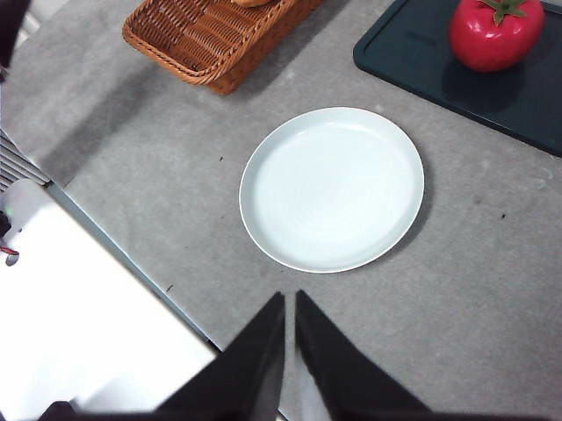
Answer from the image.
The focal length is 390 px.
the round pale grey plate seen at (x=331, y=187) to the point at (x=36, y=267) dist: 36.0 cm.
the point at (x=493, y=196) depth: 36.5 cm.
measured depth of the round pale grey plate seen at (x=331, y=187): 40.8 cm.
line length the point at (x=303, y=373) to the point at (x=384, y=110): 37.6 cm.
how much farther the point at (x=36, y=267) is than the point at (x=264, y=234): 6.8 cm.
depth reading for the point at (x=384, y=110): 43.5 cm.
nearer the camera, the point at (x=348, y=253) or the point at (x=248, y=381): The point at (x=248, y=381).
